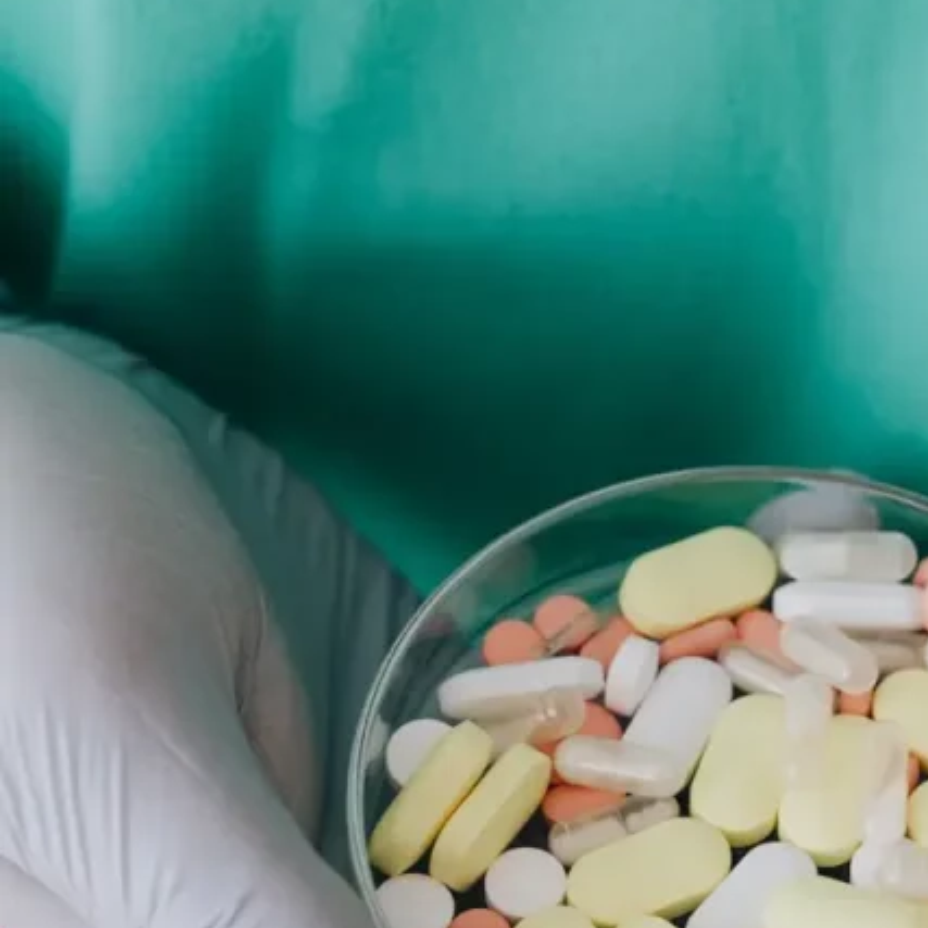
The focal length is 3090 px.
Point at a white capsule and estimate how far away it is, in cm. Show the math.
Position in the image: (853, 605)
Opposite edges: (772, 600), (924, 609)
Size in the image = √((924 - 772)² + (609 - 600)²) = 152 px
True size ≈ 1.8 cm
Depth = focal length × true size / size in the image = 3090 × 1.8 / 152 = 36.6 cm
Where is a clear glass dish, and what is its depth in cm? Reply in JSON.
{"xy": [596, 577], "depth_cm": 37.5}
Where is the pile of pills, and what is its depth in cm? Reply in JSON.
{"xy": [770, 859], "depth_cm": 34.3}
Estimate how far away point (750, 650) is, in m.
0.361
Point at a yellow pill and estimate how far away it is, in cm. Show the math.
Position in the image: (650, 872)
Opposite edges: (568, 898), (729, 848)
Size in the image = √((729 - 568)² + (898 - 848)²) = 169 px
True size ≈ 1.9 cm
Depth = focal length × true size / size in the image = 3090 × 1.9 / 169 = 34.7 cm
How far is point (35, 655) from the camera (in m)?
0.327
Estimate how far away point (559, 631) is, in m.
0.365
